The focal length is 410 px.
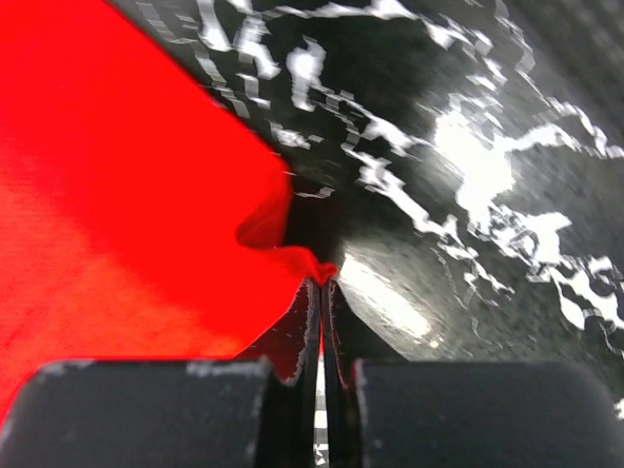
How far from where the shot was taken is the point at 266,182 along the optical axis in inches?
6.53

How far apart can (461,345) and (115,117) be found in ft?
0.573

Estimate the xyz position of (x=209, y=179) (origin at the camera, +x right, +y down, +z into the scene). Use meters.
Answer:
(-0.042, -0.022, 0.170)

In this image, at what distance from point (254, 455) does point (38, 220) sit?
20.3cm

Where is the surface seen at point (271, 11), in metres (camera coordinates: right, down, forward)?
(-0.014, -0.078, 0.144)

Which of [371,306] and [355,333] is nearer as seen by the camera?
[355,333]

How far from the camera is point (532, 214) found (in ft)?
0.505

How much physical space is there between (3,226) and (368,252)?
0.172 meters

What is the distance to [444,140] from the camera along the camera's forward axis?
0.150m

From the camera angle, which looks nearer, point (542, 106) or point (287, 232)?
point (542, 106)

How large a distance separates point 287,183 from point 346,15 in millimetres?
64

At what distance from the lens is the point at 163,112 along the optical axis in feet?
0.535

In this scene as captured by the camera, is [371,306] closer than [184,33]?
No

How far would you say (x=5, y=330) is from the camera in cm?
22.2

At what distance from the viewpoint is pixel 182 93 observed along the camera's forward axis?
0.522 ft

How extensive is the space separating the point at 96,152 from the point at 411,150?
0.424 feet

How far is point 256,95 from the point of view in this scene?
15.6cm

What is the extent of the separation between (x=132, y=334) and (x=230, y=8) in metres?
0.157

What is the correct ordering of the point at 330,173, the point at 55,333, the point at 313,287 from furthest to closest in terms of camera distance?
the point at 55,333, the point at 330,173, the point at 313,287

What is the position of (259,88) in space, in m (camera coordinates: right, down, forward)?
(-0.019, -0.054, 0.155)

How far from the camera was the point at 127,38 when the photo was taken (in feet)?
0.509

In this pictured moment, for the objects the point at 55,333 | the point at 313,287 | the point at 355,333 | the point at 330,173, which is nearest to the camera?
the point at 355,333

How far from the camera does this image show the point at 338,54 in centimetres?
14.5
